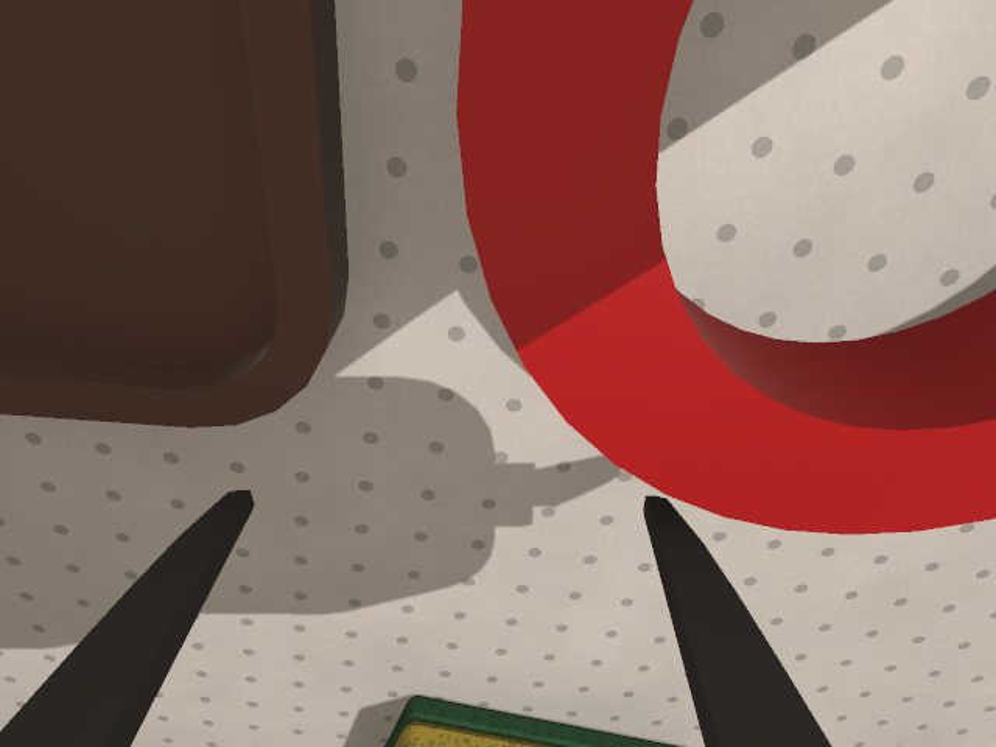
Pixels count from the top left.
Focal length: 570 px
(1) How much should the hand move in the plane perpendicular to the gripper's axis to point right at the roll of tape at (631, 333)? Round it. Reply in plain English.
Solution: The move is 2 centimeters right and 4 centimeters up.
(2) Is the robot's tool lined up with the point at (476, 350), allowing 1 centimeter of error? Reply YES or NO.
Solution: NO
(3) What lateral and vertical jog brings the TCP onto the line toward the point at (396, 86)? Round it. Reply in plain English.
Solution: Jog 0 centimeters left and 6 centimeters up.
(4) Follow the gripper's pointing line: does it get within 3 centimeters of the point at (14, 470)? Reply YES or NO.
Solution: NO
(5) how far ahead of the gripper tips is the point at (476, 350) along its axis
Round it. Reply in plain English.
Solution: 1 centimeter ahead.
